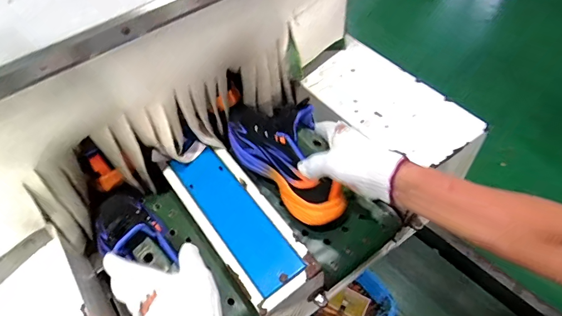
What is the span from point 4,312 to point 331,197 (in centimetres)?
42.8

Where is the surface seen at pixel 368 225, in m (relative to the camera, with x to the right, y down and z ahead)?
(0.132, 0.102, 0.585)

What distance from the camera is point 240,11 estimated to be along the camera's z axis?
0.54 m

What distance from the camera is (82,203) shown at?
568 millimetres

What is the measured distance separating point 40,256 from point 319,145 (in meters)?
0.39

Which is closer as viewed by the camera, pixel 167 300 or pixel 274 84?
pixel 167 300

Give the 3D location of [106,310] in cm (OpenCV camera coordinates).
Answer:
(-22.6, 19.8, 50.0)

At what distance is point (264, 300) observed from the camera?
0.48 meters

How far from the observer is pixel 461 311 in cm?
125.7

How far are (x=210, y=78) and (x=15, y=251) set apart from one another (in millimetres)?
354

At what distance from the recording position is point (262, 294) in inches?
19.42

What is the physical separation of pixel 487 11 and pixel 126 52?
2.52 meters

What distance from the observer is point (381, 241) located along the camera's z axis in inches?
23.51

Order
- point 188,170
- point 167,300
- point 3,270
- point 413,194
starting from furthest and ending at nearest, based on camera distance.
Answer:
point 188,170
point 3,270
point 413,194
point 167,300

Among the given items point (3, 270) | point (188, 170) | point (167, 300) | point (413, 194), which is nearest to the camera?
point (167, 300)

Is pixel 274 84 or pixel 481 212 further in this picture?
pixel 274 84

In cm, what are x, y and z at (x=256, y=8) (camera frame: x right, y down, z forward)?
(-3.6, -21.5, 55.5)

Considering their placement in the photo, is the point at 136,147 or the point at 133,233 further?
the point at 136,147

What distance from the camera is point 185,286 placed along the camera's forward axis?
0.42 meters

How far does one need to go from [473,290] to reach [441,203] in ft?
3.30

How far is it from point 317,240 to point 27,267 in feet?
1.27

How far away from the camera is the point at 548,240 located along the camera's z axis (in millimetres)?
406

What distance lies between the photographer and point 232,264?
0.52 m
